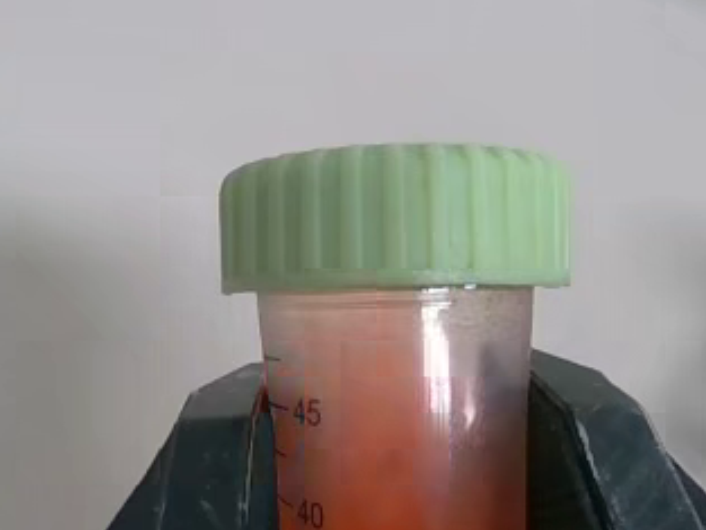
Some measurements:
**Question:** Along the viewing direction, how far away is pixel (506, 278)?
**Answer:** 3.1 inches

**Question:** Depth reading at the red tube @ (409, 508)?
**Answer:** 3.1 inches

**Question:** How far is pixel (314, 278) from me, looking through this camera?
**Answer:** 3.1 inches

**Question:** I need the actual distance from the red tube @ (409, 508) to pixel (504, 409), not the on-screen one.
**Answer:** 0.5 inches

